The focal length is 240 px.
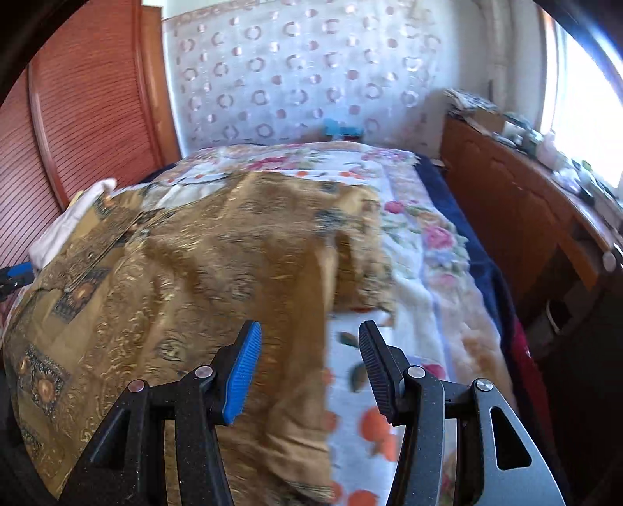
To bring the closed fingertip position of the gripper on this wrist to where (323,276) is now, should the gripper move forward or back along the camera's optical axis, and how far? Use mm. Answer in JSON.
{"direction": "forward", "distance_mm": 71}

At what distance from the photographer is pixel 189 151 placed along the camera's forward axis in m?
2.00

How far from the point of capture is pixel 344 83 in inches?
58.17

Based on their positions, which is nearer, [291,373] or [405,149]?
[291,373]

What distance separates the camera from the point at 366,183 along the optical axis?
883 mm

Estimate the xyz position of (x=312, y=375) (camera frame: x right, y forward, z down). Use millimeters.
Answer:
(2, 153, 74)

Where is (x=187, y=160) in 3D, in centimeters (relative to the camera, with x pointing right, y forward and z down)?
(-69.4, 115.8, -59.6)

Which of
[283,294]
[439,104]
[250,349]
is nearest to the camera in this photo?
[250,349]

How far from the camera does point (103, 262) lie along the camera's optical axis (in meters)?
0.25

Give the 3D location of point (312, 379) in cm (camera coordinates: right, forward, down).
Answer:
(0.2, 15.1, 7.6)

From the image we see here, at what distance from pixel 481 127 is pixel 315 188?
1539 mm

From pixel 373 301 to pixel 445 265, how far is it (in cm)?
48.0

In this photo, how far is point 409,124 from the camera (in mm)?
1596

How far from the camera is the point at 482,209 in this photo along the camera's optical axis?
3.833 feet

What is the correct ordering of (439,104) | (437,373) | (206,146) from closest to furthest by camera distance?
(437,373)
(439,104)
(206,146)

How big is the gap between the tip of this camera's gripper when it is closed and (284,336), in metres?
0.06

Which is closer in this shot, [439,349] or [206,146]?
[439,349]

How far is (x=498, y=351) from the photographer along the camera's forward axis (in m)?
0.38

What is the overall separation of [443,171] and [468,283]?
1.54m

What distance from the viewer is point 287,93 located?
1585mm

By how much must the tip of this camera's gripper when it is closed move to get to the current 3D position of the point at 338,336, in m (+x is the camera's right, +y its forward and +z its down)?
(0.022, 0.060, 0.020)

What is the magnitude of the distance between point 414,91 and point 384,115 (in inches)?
13.34

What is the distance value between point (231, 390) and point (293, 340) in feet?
0.36

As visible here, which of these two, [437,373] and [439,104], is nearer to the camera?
[437,373]

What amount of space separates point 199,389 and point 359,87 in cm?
205.2

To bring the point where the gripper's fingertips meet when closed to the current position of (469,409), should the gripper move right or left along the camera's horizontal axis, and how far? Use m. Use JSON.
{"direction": "right", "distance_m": 0.051}

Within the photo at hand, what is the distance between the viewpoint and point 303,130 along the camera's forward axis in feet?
5.91
